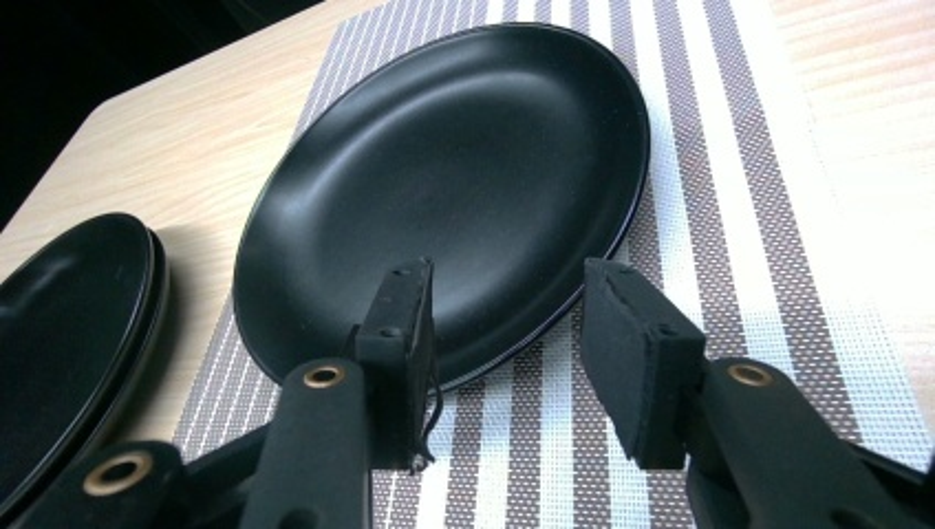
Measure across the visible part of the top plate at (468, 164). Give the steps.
Physical size ~ 20.0 cm
Edge pixels: (277, 379), (606, 50)
Size in pixels = sqrt((606 - 277)**2 + (379 - 50)**2) = 465 px
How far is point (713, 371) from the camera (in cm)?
7.1
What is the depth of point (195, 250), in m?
0.33
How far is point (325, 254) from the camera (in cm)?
25.5
